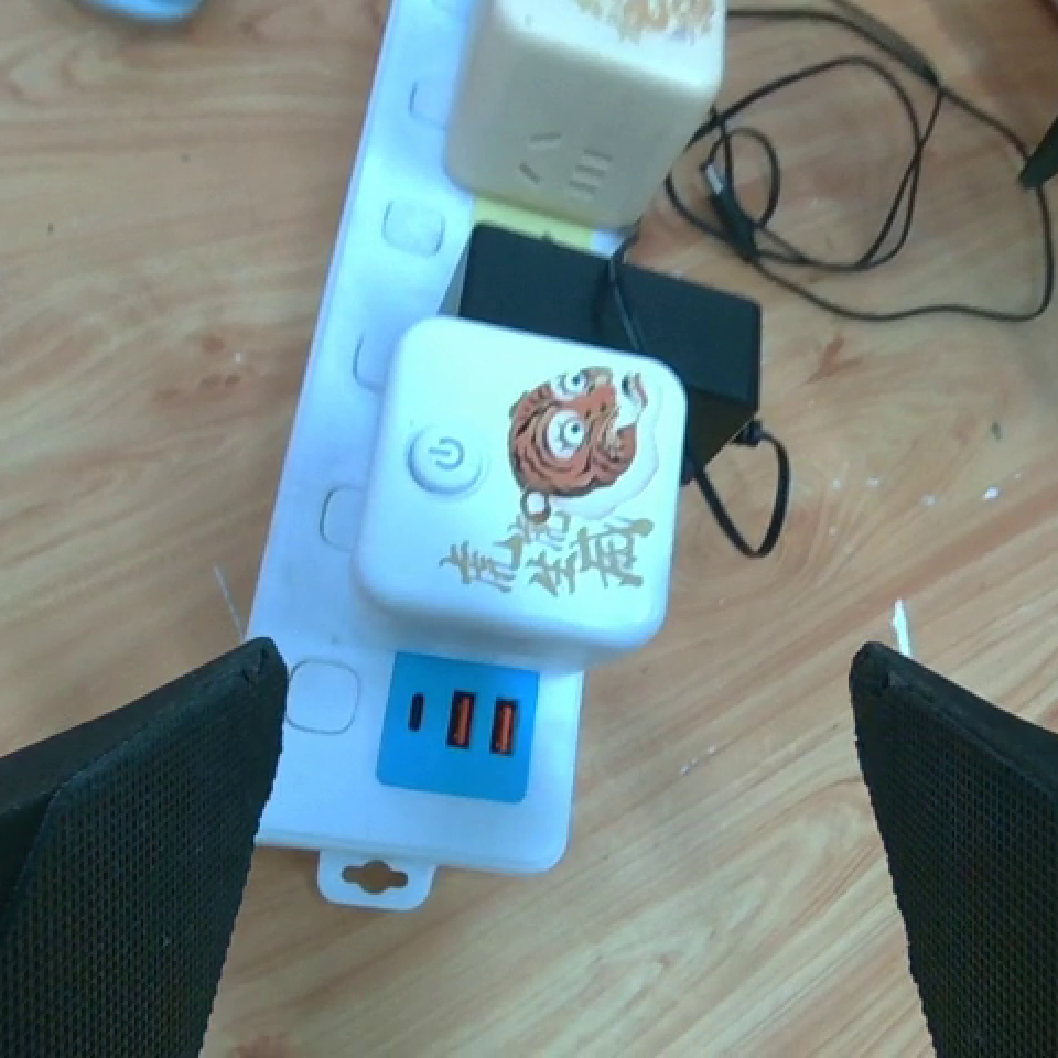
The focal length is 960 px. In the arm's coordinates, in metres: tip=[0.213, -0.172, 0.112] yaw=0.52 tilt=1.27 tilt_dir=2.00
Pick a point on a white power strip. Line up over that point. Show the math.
White power strip: at (338, 814)
Spot straight below the gripper: (471, 733)
Error right in the picture ~ -0.027 m
Error up in the picture ~ -0.018 m
Picture right, in the arm's axes = (cos(yaw), sin(yaw)) = (cos(0.52), sin(0.52)) = (0.868, 0.497)
Picture up, in the arm's axes = (-sin(yaw), cos(yaw)) = (-0.497, 0.868)
Move = error right * picture right + error up * picture up = -0.027 * (0.868, 0.497) + (-0.018) * (-0.497, 0.868) = (-0.014, -0.029) m
New position = tip + move = (0.213, -0.172) + (-0.014, -0.029) = (0.199, -0.201) m
Length of the move = sqrt((-0.014)**2 + (-0.029)**2) = 0.032 m
Lined up before moving (within 0.02 m)? 0.032 >= 0.02, so no
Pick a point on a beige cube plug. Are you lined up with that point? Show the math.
Beige cube plug: at (591, 76)
Spot straight below the gripper: (471, 733)
Error right in the picture ~ 0.008 m
Error up in the picture ~ 0.141 m
Picture right, in the arm's axes = (cos(yaw), sin(yaw)) = (cos(0.52), sin(0.52)) = (0.868, 0.497)
Picture up, in the arm's axes = (-sin(yaw), cos(yaw)) = (-0.497, 0.868)
Move = error right * picture right + error up * picture up = 0.008 * (0.868, 0.497) + 0.141 * (-0.497, 0.868) = (-0.063, 0.126) m
New position = tip + move = (0.213, -0.172) + (-0.063, 0.126) = (0.150, -0.046) m
Length of the move = sqrt((-0.063)**2 + 0.126**2) = 0.141 m
Lined up (within 0.02 m)? 0.141 >= 0.02, so no
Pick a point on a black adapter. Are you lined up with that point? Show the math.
Black adapter: at (532, 287)
Spot straight below the gripper: (471, 733)
Error right in the picture ~ -0.001 m
Error up in the picture ~ 0.087 m
Picture right, in the arm's axes = (cos(yaw), sin(yaw)) = (cos(0.52), sin(0.52)) = (0.868, 0.497)
Picture up, in the arm's axes = (-sin(yaw), cos(yaw)) = (-0.497, 0.868)
Move = error right * picture right + error up * picture up = -0.001 * (0.868, 0.497) + 0.087 * (-0.497, 0.868) = (-0.044, 0.075) m
New position = tip + move = (0.213, -0.172) + (-0.044, 0.075) = (0.169, -0.097) m
Length of the move = sqrt((-0.044)**2 + 0.075**2) = 0.087 m
Lined up (within 0.02 m)? 0.087 >= 0.02, so no
